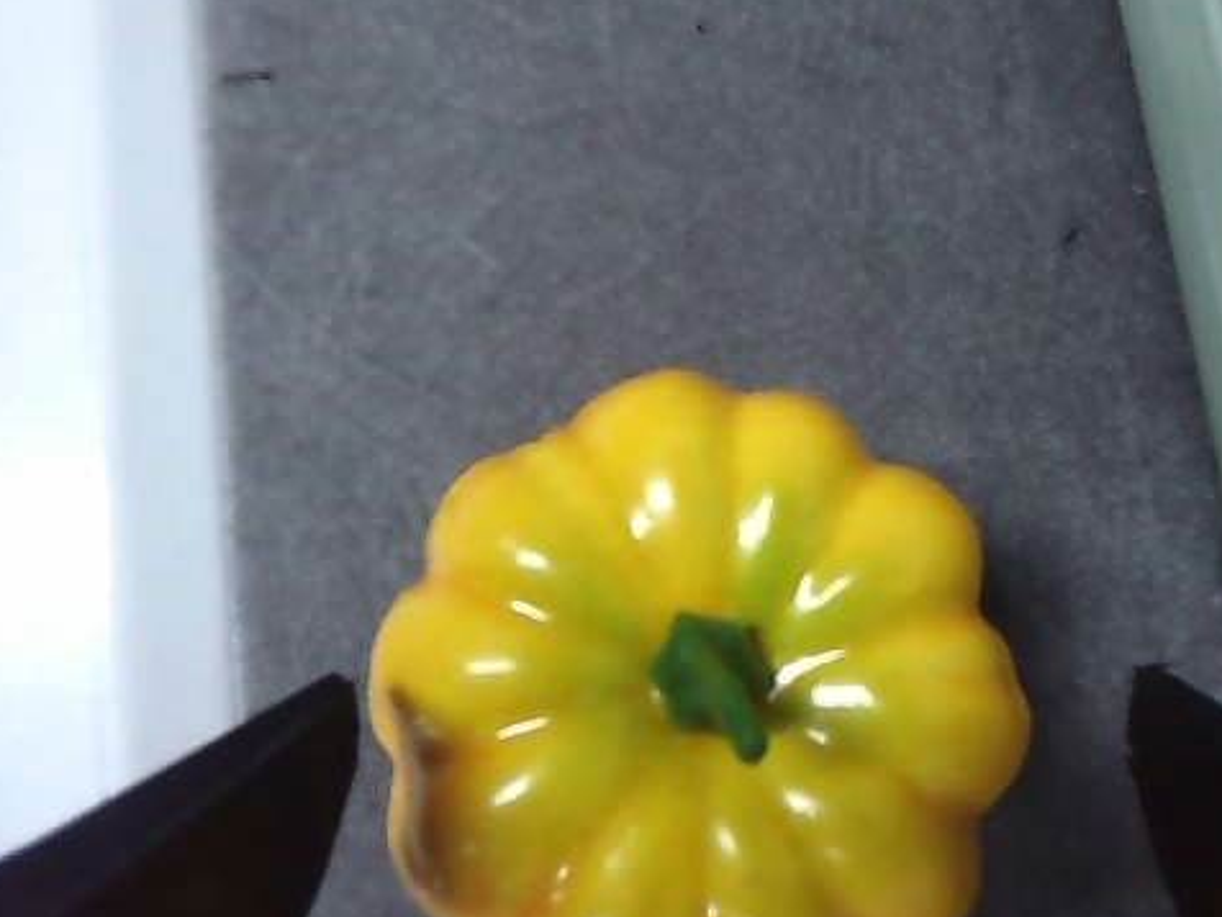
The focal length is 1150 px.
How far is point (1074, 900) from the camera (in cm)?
17.5
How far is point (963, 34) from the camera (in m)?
0.205
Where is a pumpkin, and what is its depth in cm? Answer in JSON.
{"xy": [702, 836], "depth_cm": 11.3}
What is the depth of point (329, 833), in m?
0.115
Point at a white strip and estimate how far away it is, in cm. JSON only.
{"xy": [29, 466], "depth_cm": 18.5}
